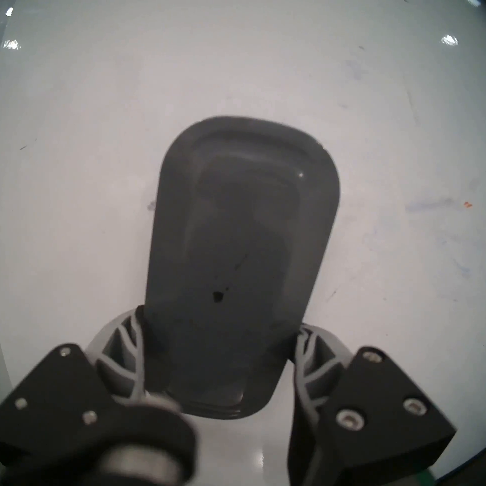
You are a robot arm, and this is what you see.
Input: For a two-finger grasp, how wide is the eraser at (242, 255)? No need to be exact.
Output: Approximately 6 cm
